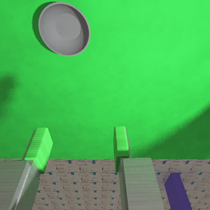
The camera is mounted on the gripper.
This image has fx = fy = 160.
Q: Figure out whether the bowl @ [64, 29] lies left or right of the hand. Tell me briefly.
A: Left, as far as I can tell.
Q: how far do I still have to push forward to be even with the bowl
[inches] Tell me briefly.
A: Approximately 11.5 inches.
